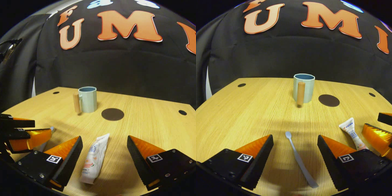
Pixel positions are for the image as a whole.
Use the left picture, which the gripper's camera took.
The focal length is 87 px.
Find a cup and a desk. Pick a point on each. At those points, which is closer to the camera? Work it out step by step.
Cup: at (87, 99), depth ~ 33.8 cm
Desk: at (159, 128), depth ~ 26.0 cm
Compare the depths: 26.0 < 33.8
Closer to the camera: desk
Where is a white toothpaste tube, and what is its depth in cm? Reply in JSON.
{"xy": [95, 158], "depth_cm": 15.8}
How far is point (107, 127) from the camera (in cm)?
28.9
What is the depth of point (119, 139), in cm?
23.7
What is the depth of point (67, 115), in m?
0.35
